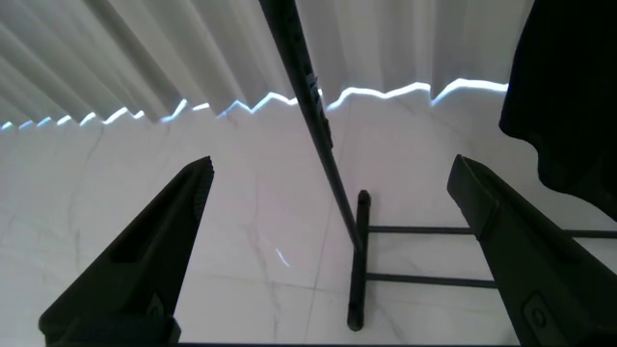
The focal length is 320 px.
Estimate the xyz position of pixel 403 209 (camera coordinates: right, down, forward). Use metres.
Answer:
(0.286, 0.103, 0.927)

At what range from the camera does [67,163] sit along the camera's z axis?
4.955 feet

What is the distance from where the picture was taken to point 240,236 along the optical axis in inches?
40.44

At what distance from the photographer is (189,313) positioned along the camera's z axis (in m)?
0.921

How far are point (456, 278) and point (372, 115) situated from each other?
0.628m

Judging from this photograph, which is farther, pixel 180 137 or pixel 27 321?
pixel 180 137

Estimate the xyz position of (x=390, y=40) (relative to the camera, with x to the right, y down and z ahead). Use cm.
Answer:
(27.7, -44.2, 102.6)

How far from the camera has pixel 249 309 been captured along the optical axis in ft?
2.896

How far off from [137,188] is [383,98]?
3.469ft

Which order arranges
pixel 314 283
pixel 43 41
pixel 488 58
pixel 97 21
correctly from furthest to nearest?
pixel 43 41 → pixel 97 21 → pixel 488 58 → pixel 314 283

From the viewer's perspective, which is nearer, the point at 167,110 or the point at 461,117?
the point at 461,117

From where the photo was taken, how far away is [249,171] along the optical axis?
1179 mm

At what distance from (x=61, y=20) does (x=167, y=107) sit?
0.495m

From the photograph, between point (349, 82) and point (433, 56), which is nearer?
point (433, 56)

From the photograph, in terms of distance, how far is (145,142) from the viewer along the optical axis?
4.759 feet

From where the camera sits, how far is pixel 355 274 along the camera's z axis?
83.2cm

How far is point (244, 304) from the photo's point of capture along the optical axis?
895mm

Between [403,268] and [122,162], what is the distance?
4.184 ft

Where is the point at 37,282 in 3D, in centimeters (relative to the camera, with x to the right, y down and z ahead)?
(-98.9, 39.6, 113.0)

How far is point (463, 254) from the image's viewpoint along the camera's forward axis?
810mm

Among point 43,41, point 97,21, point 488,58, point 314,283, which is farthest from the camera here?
point 43,41

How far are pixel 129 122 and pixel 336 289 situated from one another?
1344mm

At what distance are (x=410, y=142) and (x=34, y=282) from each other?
144.7 cm
